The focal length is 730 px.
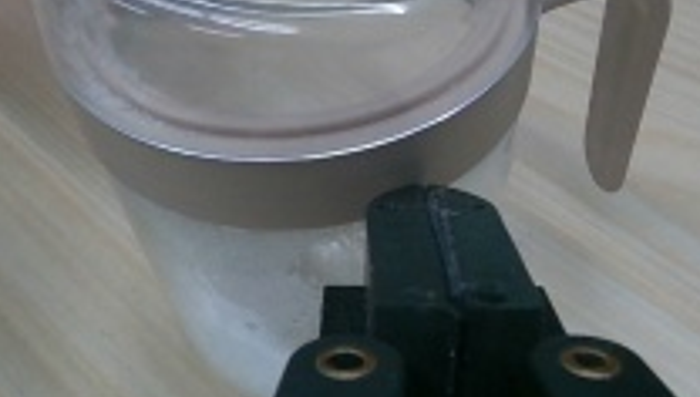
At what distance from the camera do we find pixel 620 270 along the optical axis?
18.7cm

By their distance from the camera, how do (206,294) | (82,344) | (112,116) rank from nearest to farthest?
(112,116)
(206,294)
(82,344)

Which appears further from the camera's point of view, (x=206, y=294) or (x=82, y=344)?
(x=82, y=344)

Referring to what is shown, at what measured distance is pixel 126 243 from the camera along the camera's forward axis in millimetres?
200

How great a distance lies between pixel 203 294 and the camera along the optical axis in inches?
5.39

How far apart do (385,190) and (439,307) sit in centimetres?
2.7

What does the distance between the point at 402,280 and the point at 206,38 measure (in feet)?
0.14

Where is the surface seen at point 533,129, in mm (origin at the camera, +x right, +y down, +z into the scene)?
(55, -21, 219)

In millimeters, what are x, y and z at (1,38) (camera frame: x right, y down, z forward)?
(-123, -57, 260)

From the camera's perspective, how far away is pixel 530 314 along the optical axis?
74 mm

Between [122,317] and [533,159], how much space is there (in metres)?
0.12

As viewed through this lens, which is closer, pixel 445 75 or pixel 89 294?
pixel 445 75

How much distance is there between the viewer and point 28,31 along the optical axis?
262 mm

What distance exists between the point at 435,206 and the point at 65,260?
136mm

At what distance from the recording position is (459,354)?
76 millimetres

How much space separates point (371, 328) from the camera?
0.251ft

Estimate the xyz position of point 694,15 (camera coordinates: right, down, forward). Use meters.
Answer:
(0.118, -0.063, 0.249)

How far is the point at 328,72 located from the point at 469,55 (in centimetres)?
1.9

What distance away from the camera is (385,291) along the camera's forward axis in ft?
0.25

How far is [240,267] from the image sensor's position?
11.8 centimetres

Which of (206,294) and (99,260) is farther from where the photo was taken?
(99,260)

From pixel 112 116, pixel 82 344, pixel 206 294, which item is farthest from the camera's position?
pixel 82 344

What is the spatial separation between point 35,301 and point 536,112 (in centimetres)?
15.2
